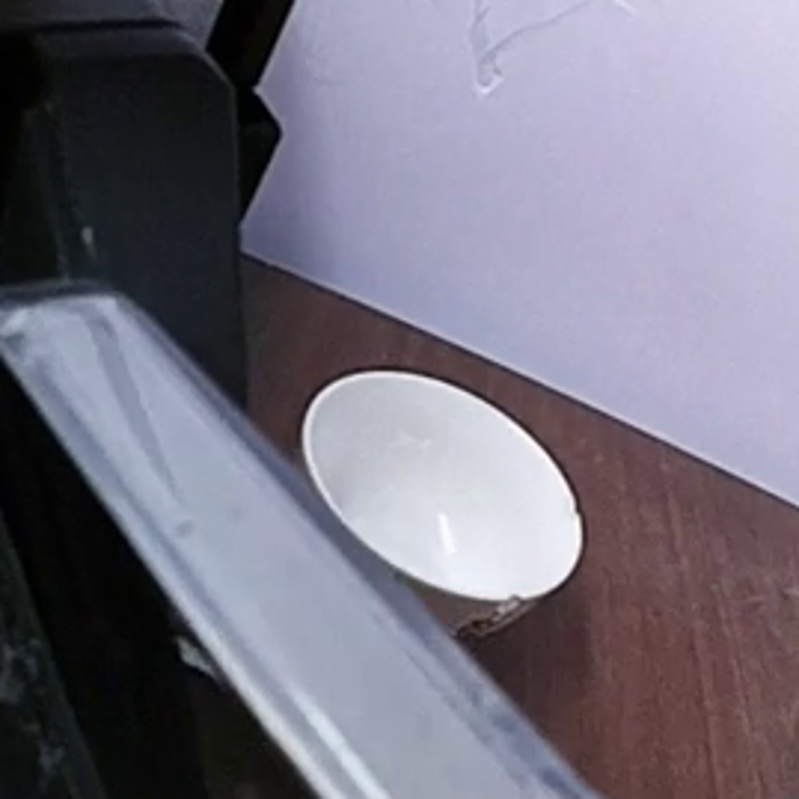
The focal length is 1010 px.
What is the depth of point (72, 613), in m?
0.069
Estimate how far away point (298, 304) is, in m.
0.551
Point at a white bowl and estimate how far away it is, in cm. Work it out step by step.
Pixel: (426, 470)
Edges: (337, 383), (551, 589)
Size in pixels = √((551 - 337)² + (589 - 383)²) = 297 px
Actual size ≈ 11.5 cm
Depth = focal length × actual size / size in pixels = 1010 × 11.5 / 297 = 39.1 cm
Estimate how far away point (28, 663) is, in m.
0.067
